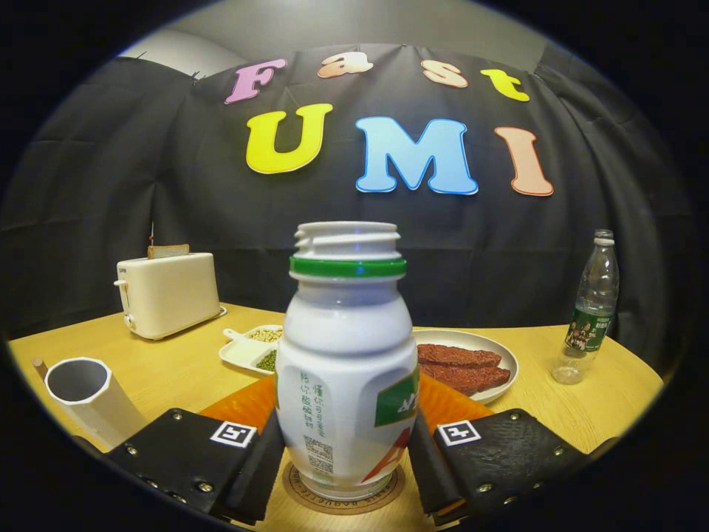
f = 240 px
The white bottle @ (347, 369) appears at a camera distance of 6.4 centimetres.
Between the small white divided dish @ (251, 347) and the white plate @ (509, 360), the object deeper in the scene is the small white divided dish.
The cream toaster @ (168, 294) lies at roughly 34.7 centimetres from the camera.
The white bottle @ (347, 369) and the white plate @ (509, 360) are 30.4 centimetres apart.
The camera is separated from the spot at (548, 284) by 56.2 centimetres.
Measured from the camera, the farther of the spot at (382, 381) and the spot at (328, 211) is the spot at (328, 211).
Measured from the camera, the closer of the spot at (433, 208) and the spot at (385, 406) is the spot at (385, 406).
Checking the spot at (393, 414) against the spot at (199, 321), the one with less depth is the spot at (393, 414).
